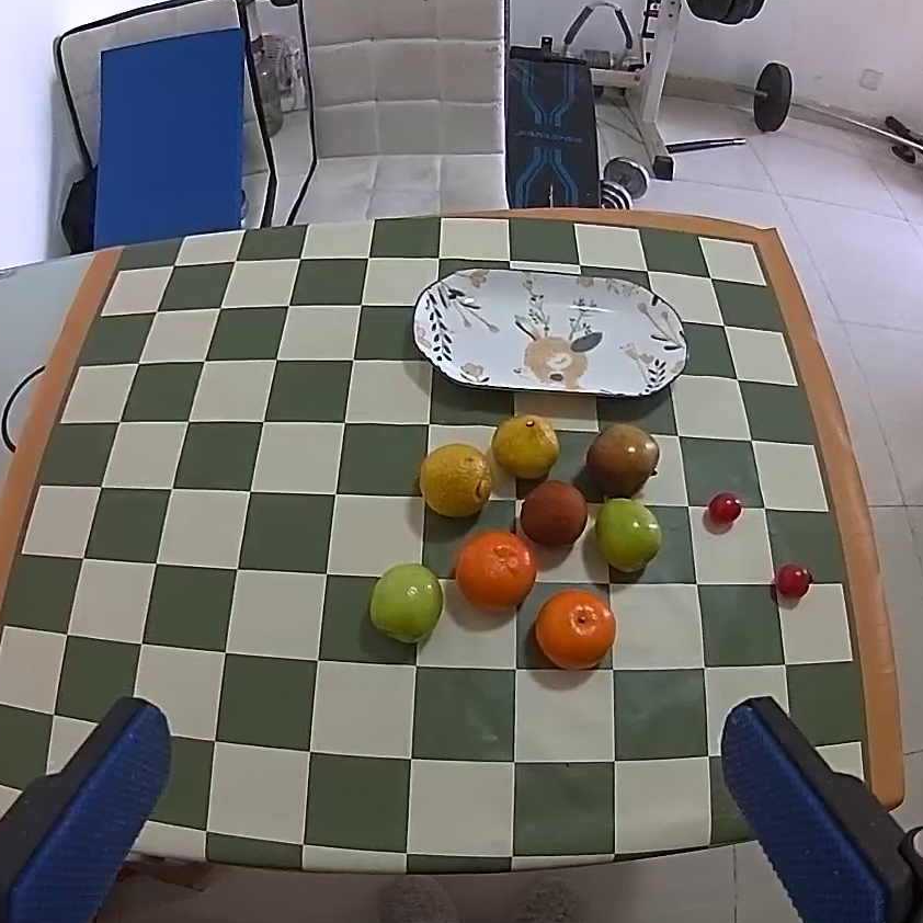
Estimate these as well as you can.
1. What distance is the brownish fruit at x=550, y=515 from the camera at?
Around 53.9 cm
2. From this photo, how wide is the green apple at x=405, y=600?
Around 5.6 cm
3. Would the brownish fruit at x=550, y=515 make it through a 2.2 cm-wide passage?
No
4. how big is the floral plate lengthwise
Around 28.1 cm
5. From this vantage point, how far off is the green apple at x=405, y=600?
Around 51.4 cm
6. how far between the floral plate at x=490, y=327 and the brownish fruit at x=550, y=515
Around 24.0 cm
